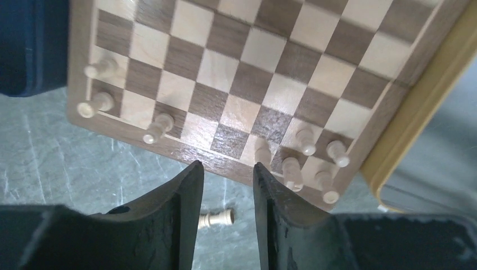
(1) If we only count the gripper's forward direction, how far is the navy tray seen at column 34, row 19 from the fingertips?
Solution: Around 9.3 cm.
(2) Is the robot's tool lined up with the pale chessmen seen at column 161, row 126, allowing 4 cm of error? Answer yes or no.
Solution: No.
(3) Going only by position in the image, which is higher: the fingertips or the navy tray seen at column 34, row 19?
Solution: The navy tray seen at column 34, row 19.
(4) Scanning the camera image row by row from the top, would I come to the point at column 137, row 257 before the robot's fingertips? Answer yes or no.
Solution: No.
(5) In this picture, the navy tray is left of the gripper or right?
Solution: Left.
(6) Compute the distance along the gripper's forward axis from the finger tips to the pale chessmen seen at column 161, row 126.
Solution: Around 5.7 cm.
